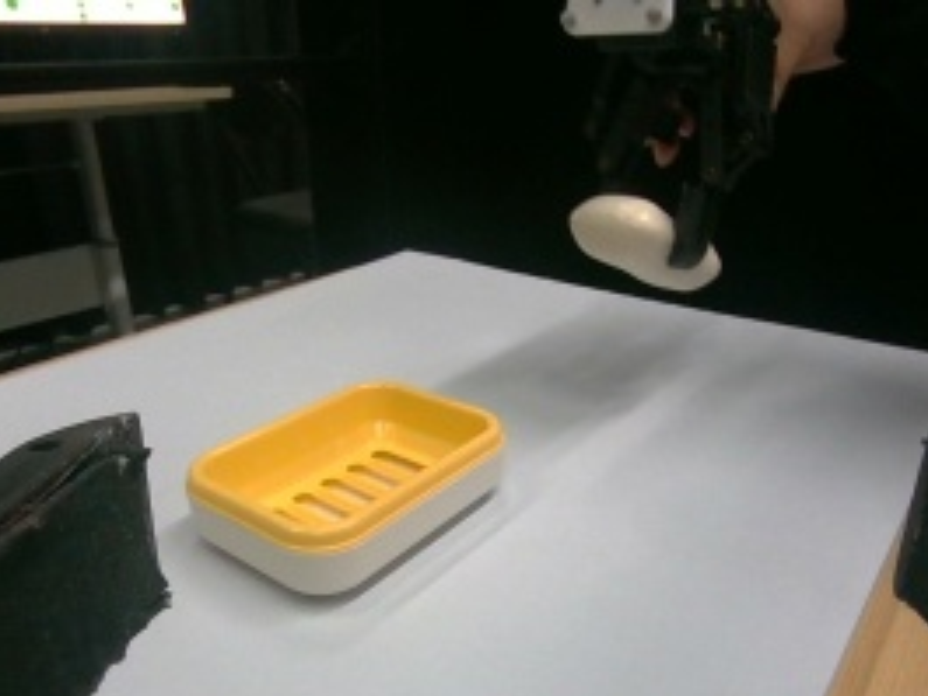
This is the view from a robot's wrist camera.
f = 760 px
Does the soap come after or before the image centre in a left-to-right scan?
After.
Reading the photo right to left like a line of Arabic text, do you come to the soap after or before the photo's centre?
Before.
